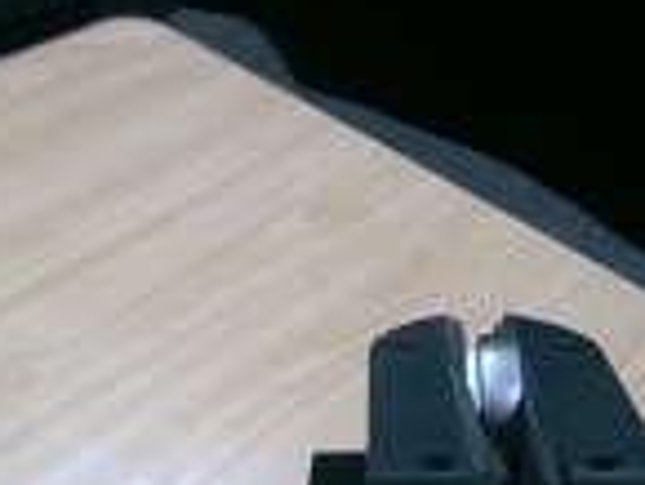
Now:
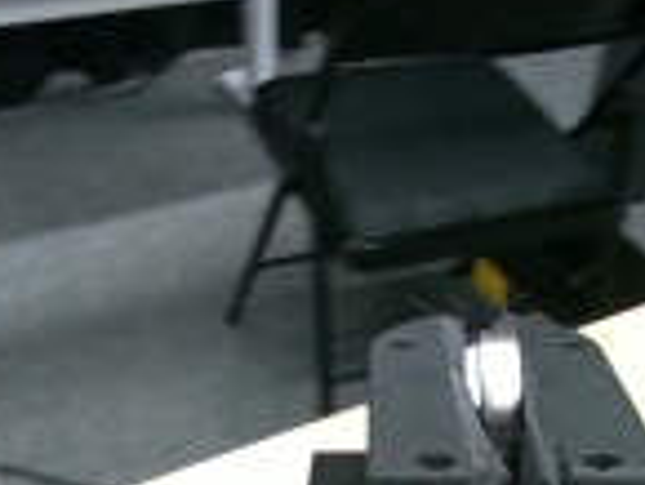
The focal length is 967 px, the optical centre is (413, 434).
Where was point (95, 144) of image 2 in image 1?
out of view
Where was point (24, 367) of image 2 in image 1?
out of view
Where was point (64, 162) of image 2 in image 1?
out of view
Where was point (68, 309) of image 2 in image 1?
out of view
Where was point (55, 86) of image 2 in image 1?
out of view
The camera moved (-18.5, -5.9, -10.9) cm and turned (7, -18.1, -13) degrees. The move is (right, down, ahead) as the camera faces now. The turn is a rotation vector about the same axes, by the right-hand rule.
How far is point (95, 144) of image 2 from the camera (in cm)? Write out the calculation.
Match in image 1: out of view, so can't triangulate
Estimated depth ≈ 195.9 cm
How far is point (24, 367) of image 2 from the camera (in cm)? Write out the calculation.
Match in image 1: out of view, so can't triangulate
Estimated depth ≈ 147.0 cm
